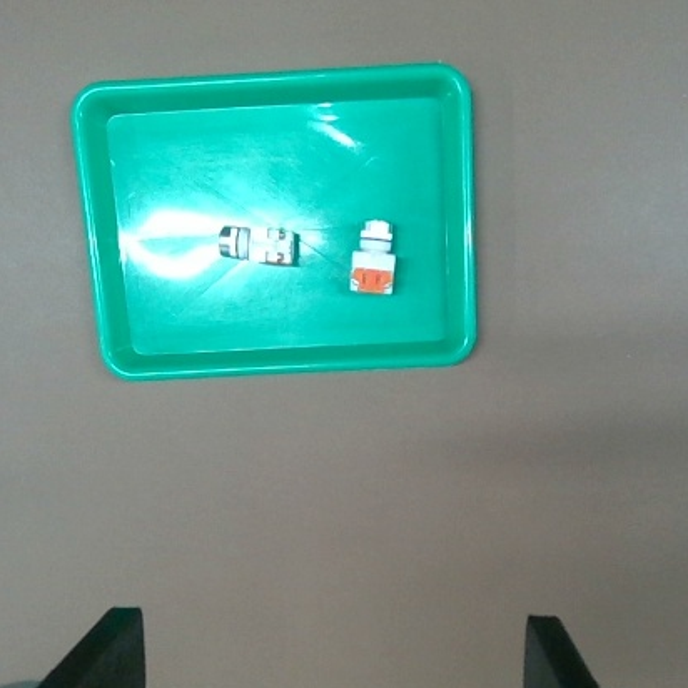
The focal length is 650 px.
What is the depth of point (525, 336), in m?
0.600
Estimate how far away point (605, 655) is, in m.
0.662
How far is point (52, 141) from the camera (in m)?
0.564
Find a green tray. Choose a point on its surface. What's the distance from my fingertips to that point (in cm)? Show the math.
Where the fingertips would meet: at (335, 652), depth: about 16.4 cm
Green tray: at (313, 154), depth: about 56.8 cm
Forward = object depth - fingertip depth = 56.8 - 16.4 = 40.4 cm
Right of the fingertips: about -4.5 cm
Down from the fingertips: about -28.5 cm
Distance = sqrt(forward^2 + right^2 + down^2) = sqrt(40.4^2 + (-4.5)^2 + (-28.5)^2) = 49.6 cm
